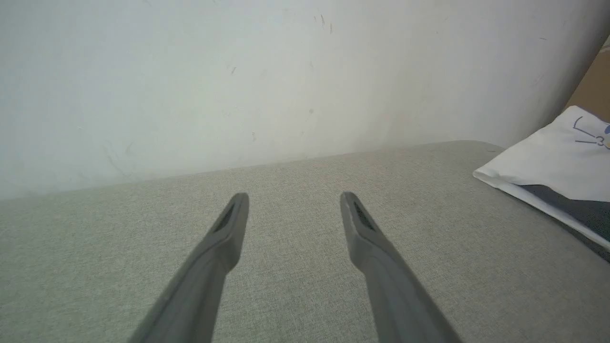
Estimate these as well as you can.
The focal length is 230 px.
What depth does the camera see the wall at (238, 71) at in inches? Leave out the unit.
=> 15.7
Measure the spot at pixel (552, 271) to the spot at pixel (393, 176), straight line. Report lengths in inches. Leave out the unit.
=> 7.4
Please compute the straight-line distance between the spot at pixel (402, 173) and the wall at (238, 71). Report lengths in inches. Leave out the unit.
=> 12.4
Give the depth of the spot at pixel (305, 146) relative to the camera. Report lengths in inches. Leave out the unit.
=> 20.9
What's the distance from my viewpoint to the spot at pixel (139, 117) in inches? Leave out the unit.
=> 15.2
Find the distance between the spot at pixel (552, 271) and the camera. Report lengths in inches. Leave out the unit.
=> 8.2
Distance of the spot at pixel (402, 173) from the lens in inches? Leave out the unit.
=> 13.4
